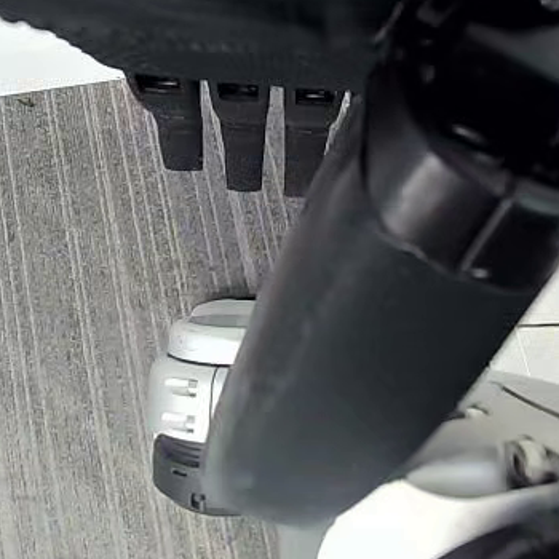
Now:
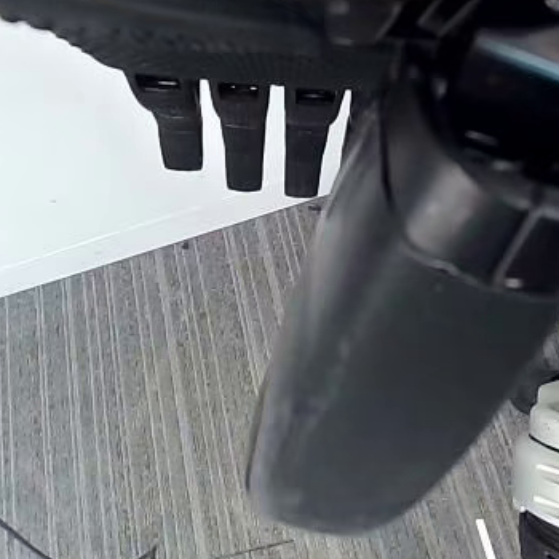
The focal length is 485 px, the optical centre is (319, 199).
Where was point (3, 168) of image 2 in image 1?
out of view
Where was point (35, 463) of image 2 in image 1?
out of view
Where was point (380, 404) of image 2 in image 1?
on the gripper
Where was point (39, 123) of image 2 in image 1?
out of view
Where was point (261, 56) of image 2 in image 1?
on the gripper
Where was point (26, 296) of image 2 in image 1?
out of view
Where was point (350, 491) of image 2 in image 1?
on the gripper
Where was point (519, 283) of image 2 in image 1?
on the gripper
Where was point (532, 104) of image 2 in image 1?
on the gripper
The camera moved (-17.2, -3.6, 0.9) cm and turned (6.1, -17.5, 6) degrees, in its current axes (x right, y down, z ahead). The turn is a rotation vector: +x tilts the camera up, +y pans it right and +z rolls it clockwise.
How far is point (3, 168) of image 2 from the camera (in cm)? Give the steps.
Same point in image 1: out of view, so can't triangulate
Depth by eye ≈ 43.9 cm
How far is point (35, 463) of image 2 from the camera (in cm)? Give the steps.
Same point in image 1: out of view, so can't triangulate
Depth by eye ≈ 71.4 cm
